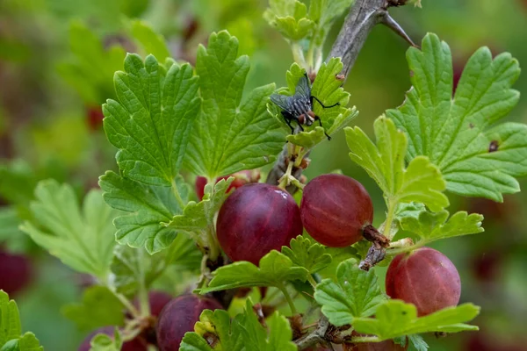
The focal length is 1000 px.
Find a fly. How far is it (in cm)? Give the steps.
Location: (299, 105)
Opposite edges: (279, 94), (330, 139)
Apparent size = sqrt((330 - 279)**2 + (139 - 94)**2) = 68 px
Real size ~ 1.3 cm
Distance = focal length * real size / apparent size = 1000 * 1.3 / 68 = 19.1 cm
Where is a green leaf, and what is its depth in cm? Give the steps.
Location: (464, 120)
Opposite edges: (425, 36), (501, 201)
Apparent size = sqrt((501 - 425)**2 + (201 - 36)**2) = 182 px
Real size ~ 3.6 cm
Distance = focal length * real size / apparent size = 1000 * 3.6 / 182 = 19.8 cm
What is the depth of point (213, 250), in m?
0.206
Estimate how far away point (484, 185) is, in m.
0.194
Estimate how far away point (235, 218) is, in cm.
19.3
